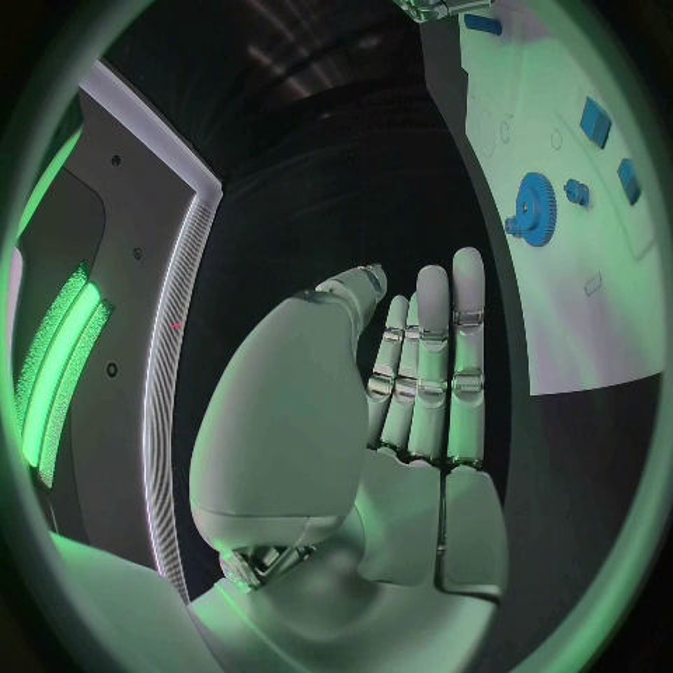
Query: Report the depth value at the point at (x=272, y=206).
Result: 98.2 cm
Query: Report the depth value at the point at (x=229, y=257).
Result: 106.3 cm
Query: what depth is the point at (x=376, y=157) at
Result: 77.5 cm
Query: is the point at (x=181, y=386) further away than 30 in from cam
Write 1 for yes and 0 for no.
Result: 1
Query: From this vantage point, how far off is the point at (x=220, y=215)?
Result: 126.0 cm
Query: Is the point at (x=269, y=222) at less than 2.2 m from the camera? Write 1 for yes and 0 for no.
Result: 1
